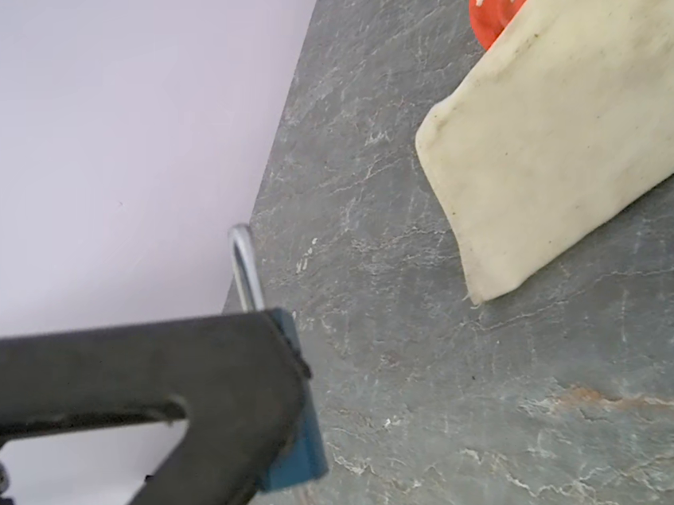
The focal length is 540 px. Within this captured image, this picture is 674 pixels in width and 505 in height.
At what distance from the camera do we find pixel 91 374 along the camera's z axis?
0.069m

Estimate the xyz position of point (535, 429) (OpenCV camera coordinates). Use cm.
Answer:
(9.5, 8.0, 25.2)

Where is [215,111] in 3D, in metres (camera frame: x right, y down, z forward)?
(-0.144, -0.154, 0.650)

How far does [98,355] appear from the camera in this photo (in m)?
0.070

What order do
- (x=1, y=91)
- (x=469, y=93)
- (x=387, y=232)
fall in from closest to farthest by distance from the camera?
(x=469, y=93)
(x=387, y=232)
(x=1, y=91)

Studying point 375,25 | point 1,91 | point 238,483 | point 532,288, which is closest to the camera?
point 238,483

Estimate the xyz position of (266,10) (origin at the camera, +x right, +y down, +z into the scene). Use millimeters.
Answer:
(-85, -276, 680)

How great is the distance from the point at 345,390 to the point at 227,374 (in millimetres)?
320

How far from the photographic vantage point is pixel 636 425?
21.6 cm

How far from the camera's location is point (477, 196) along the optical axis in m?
0.321

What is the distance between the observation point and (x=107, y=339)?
0.071m

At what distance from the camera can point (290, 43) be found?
695 mm

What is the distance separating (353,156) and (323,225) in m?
0.062

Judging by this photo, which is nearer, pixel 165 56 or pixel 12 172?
pixel 12 172

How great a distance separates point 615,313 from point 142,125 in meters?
0.529

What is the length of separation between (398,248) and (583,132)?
144 millimetres

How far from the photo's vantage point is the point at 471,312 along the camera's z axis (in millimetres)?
307

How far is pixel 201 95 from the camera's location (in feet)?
2.111

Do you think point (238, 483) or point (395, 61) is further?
point (395, 61)

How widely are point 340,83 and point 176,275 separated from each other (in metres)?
0.279

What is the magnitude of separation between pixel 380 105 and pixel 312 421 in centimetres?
40.9

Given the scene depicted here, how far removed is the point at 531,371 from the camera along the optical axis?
0.264 metres
